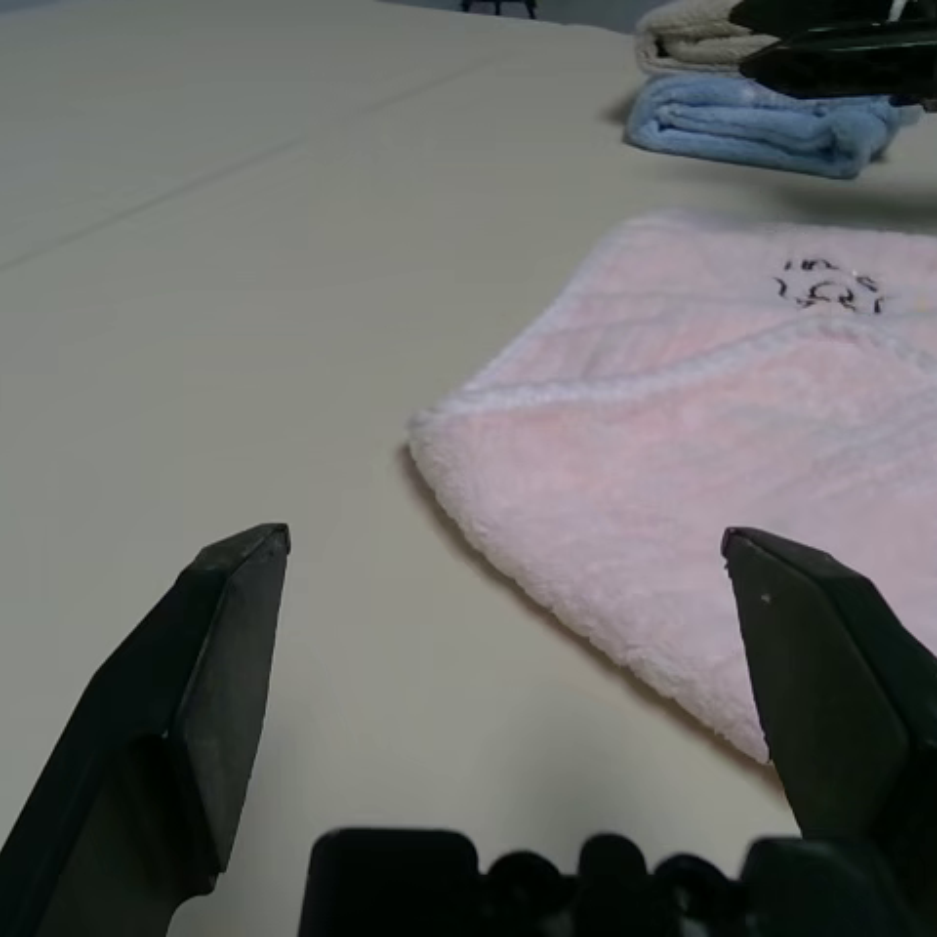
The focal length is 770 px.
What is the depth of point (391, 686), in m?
0.192
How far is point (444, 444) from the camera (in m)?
0.244
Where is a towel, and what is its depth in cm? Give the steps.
Location: (727, 118)
Endpoints: (636, 105), (889, 142)
Apparent span = √((889 - 636)² + (142 - 105)²) = 256 px
True span ≈ 15.1 cm
Depth = focal length · true span / apparent span = 770 · 15.1 / 256 = 45.4 cm
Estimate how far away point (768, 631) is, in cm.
10.2
